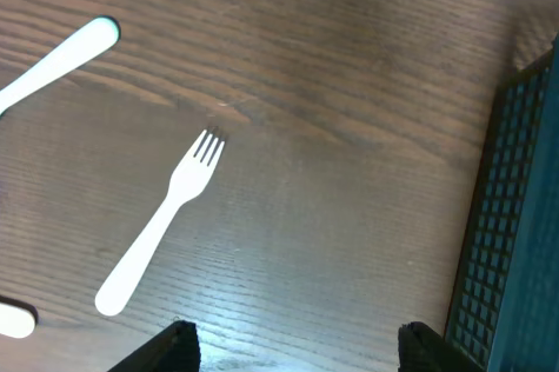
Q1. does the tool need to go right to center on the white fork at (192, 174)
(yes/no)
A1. No

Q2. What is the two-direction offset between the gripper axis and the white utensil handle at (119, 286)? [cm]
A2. 13.4 centimeters to the left / 11.3 centimeters down

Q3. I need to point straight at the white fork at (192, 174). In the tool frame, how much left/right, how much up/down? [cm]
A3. 7.7 centimeters to the left / 3.5 centimeters down

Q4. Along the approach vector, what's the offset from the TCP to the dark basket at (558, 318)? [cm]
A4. 16.8 centimeters

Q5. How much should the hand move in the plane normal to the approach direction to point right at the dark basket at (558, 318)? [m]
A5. 0.218 meters to the right / 0.146 meters down

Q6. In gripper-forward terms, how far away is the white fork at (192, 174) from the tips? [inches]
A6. 8.0 inches

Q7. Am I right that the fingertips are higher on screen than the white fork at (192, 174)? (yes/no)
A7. No

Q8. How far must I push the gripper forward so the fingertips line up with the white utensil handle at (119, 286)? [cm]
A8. 16.7 centimeters

